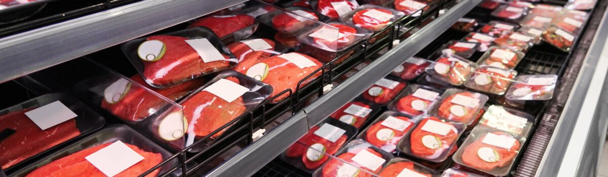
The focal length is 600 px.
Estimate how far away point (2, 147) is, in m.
1.029
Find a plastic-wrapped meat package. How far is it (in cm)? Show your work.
Position in the image: (142, 98)
Opposite edges: (101, 105), (201, 85)
Size in the image = sqrt((201 - 101)^2 + (105 - 85)^2) = 102 px
True size ≈ 19.4 cm
Depth = focal length * true size / size in the image = 600 * 19.4 / 102 = 114.1 cm
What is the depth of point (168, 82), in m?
1.167
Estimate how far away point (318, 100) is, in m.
1.203
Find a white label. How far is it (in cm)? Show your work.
Position in the image: (50, 115)
Opposite edges: (28, 117), (73, 112)
Size in the image = sqrt((73 - 28)^2 + (117 - 112)^2) = 45 px
True size ≈ 8.5 cm
Depth = focal length * true size / size in the image = 600 * 8.5 / 45 = 113.3 cm
